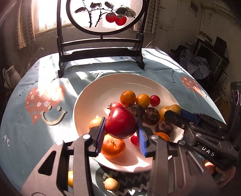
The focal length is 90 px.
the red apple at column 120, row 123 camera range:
9.2 cm
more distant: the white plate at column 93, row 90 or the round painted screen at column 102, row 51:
the round painted screen
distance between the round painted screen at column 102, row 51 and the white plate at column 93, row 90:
21.4 cm
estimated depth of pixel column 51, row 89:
23.6 cm
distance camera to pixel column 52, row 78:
27.3 cm
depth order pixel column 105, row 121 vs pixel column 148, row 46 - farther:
pixel column 148, row 46
